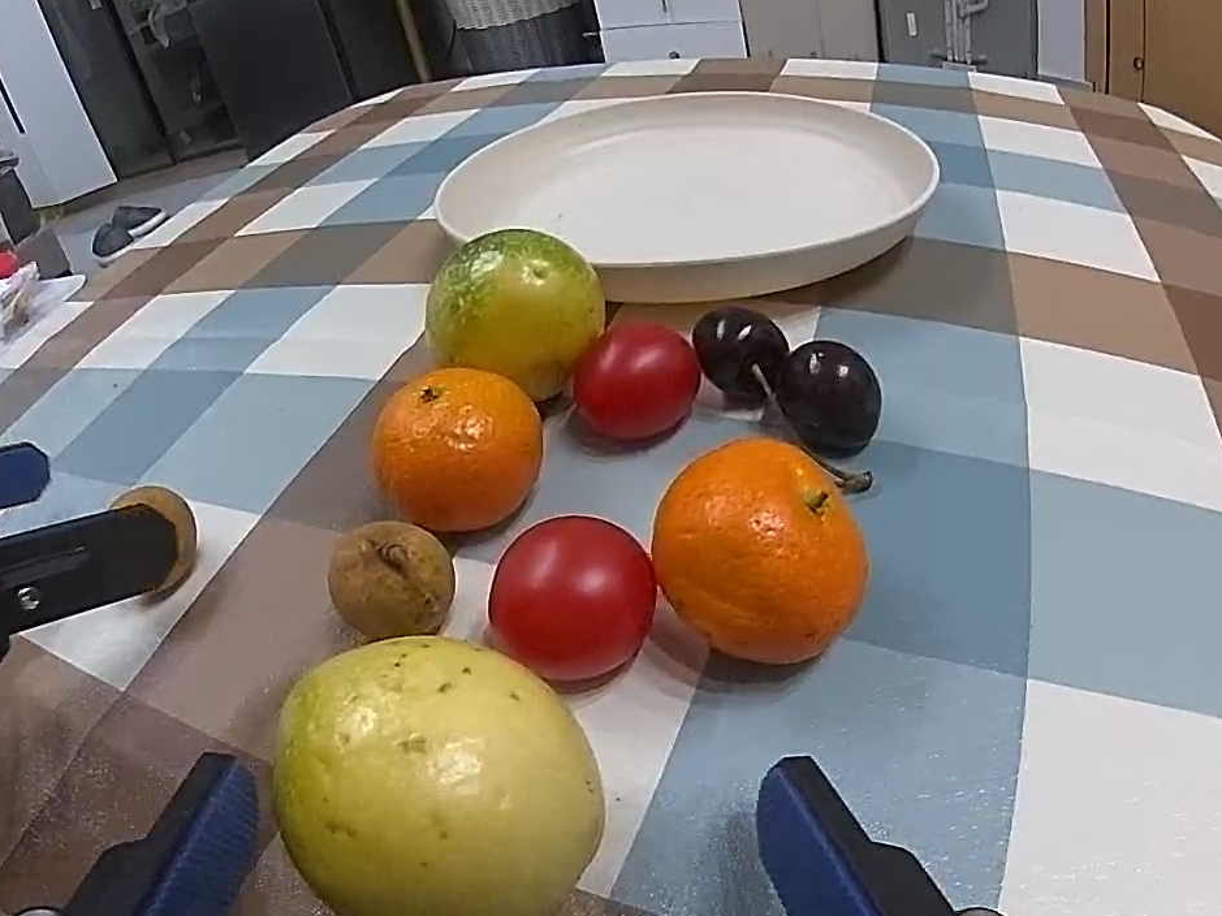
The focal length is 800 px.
When the red fruit seen at 571,596 and the orange seen at 760,549 are slid together sideways, which edge of the orange seen at 760,549 makes contact, left or right?
=> Left.
Which piece, right or left, would the orange seen at 760,549 land in if the picture were sliced top to bottom at a point between the large yellow-green round fruit seen at 435,783 and the orange seen at 760,549?
=> Right.
For a loop over y counting up from 0 in top-left-origin pixel coordinates, which is reached first, the large yellow-green round fruit seen at 435,783 or the red fruit seen at 571,596?
=> The red fruit.
